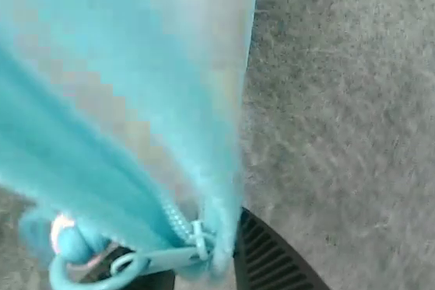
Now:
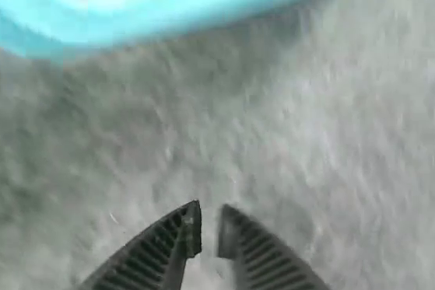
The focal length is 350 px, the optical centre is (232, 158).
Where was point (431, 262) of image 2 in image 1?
[398, 221]
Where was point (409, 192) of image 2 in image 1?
[362, 156]
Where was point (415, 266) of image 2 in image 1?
[381, 228]
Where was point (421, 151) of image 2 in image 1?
[367, 113]
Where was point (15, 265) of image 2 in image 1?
out of view
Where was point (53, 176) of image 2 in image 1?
[6, 207]
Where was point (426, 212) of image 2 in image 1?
[384, 173]
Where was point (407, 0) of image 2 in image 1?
out of view
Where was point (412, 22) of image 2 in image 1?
out of view
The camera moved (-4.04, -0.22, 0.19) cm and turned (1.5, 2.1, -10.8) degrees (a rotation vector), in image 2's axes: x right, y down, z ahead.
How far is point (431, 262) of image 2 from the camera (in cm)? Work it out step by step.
Same point in image 1: (398, 221)
Lens distortion: small
Without the rotation = (398, 221) rotated by (-1.5, -2.1, 10.8) degrees = (368, 258)
Parallax in x = 368 - 431 = -63 px
Pixels from centre = 368 - 232 = 136 px
Depth = (focal length * move right - pixels from centre * move ahead) / parallax = (350 * (-4.04) - 136 * 0.19) / (-63) = (-1414 - 25.84) / (-63) = -1439.84 / (-63) = 22.9 cm
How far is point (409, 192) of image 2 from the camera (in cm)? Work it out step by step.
Same point in image 1: (362, 156)
Lens distortion: small
Without the rotation = (362, 156) rotated by (-1.5, -2.1, 10.8) degrees = (345, 188)
Parallax in x = 345 - 409 = -64 px
Pixels from centre = 345 - 232 = 113 px
Depth = (focal length * move right - pixels from centre * move ahead) / parallax = (350 * (-4.04) - 113 * 0.19) / (-64) = (-1414 - 21.47) / (-64) = -1435.47 / (-64) = 22.4 cm
